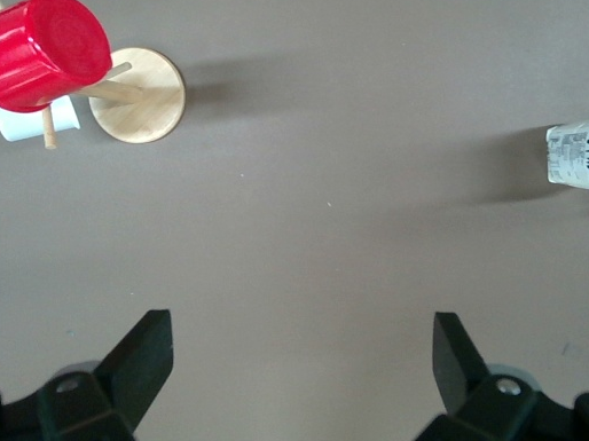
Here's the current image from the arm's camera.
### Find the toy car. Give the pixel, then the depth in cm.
no toy car in this image

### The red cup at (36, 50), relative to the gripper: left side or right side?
left

